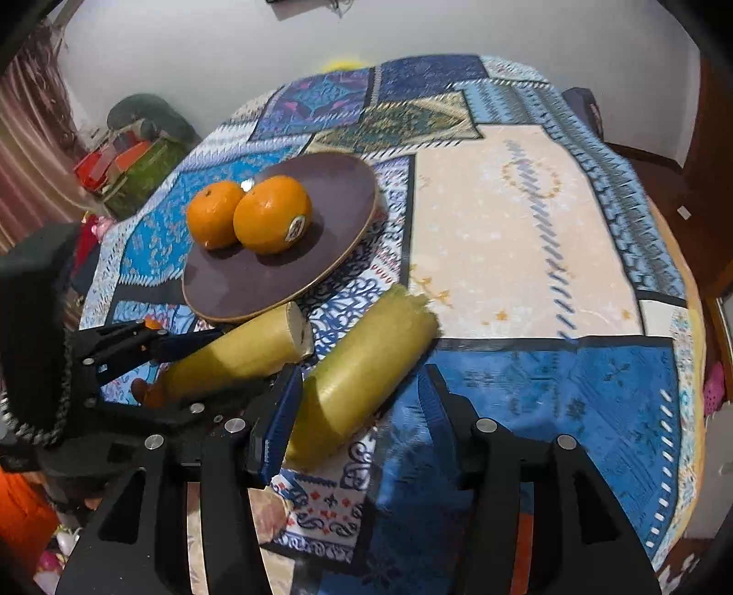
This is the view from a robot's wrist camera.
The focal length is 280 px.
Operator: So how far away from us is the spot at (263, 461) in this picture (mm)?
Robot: 66 mm
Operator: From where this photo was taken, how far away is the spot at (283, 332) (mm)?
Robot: 147 mm
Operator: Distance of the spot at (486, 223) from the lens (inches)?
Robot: 7.3 in
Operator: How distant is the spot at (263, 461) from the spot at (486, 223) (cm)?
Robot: 19.6 cm
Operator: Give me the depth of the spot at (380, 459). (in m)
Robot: 0.129 m
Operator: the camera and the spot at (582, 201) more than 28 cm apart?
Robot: No
